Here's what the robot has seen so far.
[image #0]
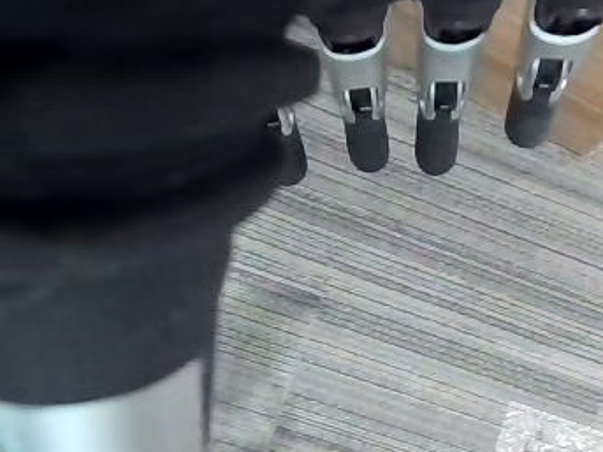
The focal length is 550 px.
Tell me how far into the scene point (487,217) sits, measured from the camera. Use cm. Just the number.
61.3

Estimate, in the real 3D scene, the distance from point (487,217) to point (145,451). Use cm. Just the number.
58.3

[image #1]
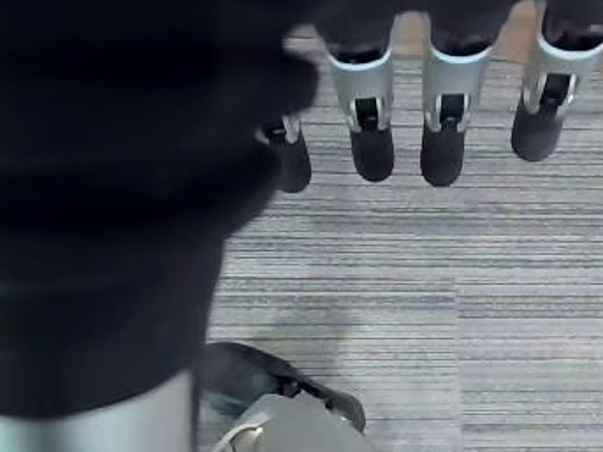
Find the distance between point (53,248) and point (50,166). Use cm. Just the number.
0.8

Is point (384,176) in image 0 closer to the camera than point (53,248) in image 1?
No.

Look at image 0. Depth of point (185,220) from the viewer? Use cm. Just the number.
5.9

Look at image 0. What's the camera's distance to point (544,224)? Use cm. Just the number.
61.5

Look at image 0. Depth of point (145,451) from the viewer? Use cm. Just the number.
8.1

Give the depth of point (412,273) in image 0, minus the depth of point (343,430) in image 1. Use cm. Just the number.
25.6

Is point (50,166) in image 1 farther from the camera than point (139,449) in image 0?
No.

